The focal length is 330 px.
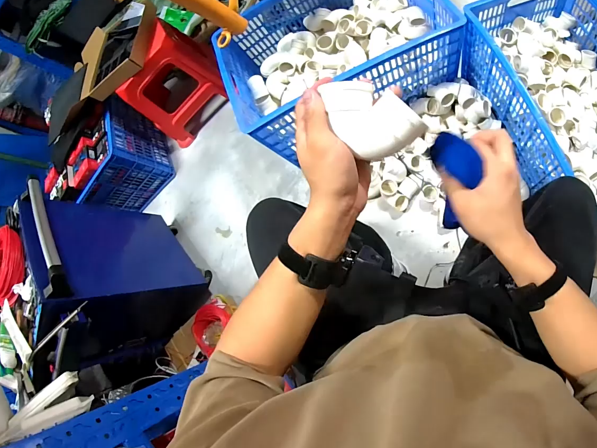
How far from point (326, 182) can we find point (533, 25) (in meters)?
1.079

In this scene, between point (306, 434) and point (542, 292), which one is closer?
point (306, 434)

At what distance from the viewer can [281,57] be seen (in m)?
1.032

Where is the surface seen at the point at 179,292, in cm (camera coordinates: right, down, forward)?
(-54.0, 28.2, 135.7)

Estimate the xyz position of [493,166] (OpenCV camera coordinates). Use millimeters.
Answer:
(201, -66, 296)

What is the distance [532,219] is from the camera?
48.3 cm

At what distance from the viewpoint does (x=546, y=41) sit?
2.346 feet

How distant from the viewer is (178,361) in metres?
1.225

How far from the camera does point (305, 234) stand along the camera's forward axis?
1.091 feet

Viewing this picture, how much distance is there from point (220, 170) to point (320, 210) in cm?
118.3

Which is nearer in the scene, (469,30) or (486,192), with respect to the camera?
(486,192)

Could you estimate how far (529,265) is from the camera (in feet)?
0.949

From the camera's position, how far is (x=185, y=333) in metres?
1.232

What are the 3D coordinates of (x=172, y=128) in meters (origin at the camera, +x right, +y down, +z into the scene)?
(-0.583, -0.423, 1.345)

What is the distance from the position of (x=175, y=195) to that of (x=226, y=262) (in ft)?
1.455

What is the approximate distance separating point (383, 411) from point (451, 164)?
0.258 metres

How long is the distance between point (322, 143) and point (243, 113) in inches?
27.48

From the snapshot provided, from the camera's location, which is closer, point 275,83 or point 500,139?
point 500,139

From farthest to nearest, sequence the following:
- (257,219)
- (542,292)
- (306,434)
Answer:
(257,219) → (542,292) → (306,434)

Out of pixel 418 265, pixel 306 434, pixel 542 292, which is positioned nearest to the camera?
pixel 306 434

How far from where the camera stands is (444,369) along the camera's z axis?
0.950 ft

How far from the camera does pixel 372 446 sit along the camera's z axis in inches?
8.01

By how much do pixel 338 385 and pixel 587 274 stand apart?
18.68 inches
